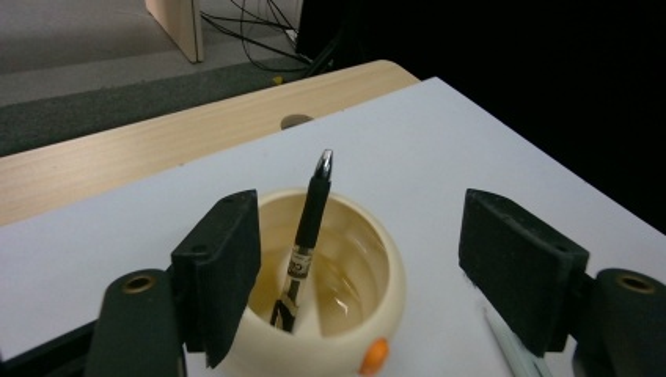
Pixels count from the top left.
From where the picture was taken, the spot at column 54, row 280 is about 0.23 m away.
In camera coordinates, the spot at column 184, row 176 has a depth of 0.31 m.
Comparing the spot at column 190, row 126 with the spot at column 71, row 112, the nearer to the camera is the spot at column 190, row 126.
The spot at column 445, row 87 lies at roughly 0.51 m from the camera.
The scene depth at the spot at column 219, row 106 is 0.41 m.
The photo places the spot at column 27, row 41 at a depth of 1.47 m.
